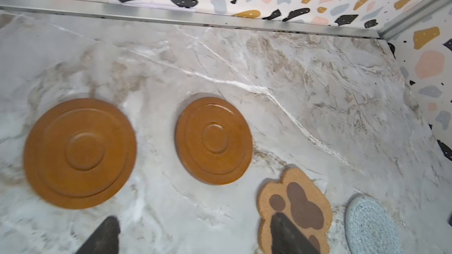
If the wooden disc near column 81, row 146 is dragged toward the grey-blue woven round, which side of the wooden disc trails, left or right?
Left
Would the left-right distance between the grey-blue woven round and the wooden disc start shrinking if the grey-blue woven round rolled toward the left of the picture?
Yes
